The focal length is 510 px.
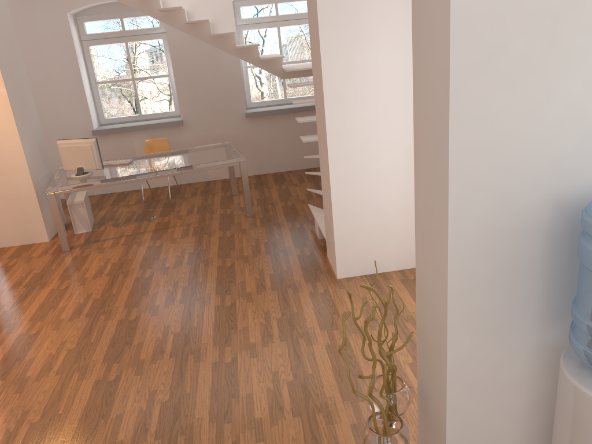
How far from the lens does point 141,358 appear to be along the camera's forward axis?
12.1 ft

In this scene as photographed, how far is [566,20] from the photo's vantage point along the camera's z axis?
160cm

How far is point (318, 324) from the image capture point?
3901 mm

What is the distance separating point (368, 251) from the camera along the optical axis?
452 cm

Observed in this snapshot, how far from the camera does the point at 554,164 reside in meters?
1.76

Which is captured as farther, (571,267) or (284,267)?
(284,267)

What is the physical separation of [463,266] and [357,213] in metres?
2.54

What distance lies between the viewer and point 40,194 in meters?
6.13

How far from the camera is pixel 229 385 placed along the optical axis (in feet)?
10.9

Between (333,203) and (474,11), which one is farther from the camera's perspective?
(333,203)

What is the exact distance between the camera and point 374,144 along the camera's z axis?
13.8ft

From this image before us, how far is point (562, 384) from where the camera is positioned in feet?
6.00

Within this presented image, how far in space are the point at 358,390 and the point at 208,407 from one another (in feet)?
3.04

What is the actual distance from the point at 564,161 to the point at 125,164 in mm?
5555

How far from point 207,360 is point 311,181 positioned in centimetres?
436

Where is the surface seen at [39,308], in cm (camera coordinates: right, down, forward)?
(-230, 77, 459)

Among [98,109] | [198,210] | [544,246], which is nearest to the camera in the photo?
[544,246]

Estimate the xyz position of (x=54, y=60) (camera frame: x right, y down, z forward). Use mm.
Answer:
(-3438, -2293, 7303)

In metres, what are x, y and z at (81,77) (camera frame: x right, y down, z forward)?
(-3.10, -2.09, 7.42)

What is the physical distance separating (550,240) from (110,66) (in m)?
9.12

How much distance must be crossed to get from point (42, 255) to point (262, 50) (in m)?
5.69

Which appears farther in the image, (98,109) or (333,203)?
(98,109)

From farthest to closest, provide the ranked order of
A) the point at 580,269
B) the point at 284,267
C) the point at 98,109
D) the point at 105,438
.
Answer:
the point at 98,109 → the point at 284,267 → the point at 105,438 → the point at 580,269
